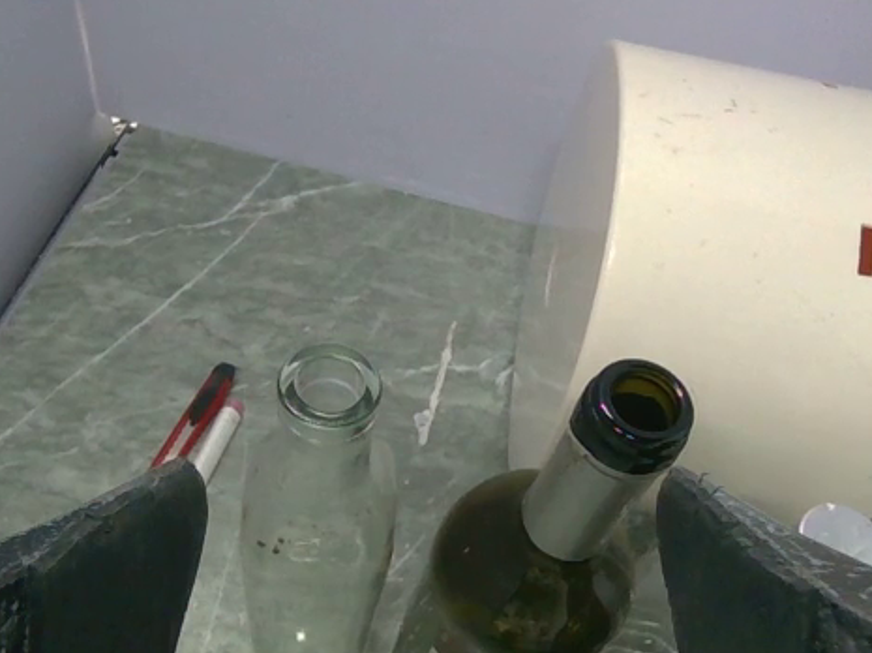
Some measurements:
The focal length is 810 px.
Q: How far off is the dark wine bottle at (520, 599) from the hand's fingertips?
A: roughly 13.0 centimetres
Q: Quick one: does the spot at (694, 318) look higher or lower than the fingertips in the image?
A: higher
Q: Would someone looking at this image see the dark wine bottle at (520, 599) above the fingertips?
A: nope
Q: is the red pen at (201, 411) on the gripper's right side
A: nope
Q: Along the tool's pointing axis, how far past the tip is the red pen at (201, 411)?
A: roughly 21.7 centimetres
